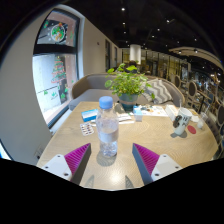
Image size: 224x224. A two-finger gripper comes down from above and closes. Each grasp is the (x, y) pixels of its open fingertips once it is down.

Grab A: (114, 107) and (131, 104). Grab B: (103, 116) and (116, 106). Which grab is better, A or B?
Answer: B

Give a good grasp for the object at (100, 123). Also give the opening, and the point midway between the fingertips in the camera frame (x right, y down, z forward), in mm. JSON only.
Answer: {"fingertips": [[91, 113], [122, 108]], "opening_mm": 77, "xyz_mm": [-12, 0, 210]}

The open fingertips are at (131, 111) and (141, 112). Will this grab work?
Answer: No

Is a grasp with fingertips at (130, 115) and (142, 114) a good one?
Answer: Yes

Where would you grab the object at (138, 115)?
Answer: [[130, 115], [143, 115]]

